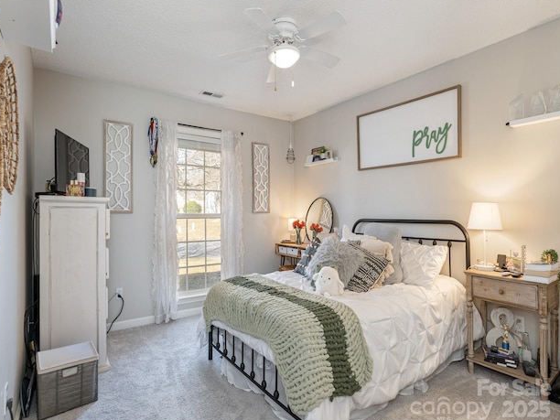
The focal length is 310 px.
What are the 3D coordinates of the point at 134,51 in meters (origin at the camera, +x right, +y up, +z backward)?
(-1.29, 1.40, -2.74)

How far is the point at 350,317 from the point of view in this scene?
1.90 metres

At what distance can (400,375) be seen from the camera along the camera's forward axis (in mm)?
2015

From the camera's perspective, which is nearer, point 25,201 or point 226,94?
point 25,201

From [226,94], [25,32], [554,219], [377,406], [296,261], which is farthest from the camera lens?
[296,261]

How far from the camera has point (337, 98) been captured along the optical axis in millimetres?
3891

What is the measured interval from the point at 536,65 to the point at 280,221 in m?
3.34

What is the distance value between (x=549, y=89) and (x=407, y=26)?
1.17 m

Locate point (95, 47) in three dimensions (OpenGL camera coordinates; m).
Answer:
(-1.59, 1.40, -2.67)

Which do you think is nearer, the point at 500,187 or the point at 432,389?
the point at 432,389

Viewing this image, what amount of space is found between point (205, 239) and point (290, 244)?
45.6 inches

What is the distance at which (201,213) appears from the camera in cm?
406

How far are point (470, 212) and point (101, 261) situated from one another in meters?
3.15

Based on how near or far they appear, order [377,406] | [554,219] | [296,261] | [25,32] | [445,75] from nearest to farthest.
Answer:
[25,32] → [377,406] → [554,219] → [445,75] → [296,261]

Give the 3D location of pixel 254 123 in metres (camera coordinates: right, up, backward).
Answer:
(-0.37, 1.26, -4.52)

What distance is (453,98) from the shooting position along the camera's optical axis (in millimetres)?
2915

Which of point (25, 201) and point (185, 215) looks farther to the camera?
point (185, 215)

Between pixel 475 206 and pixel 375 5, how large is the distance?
67.7 inches

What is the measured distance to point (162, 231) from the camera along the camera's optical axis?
3624 mm

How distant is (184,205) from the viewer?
3930 mm

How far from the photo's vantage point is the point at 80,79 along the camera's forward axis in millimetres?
3250

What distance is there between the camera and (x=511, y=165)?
101 inches

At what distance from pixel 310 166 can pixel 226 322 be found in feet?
9.24
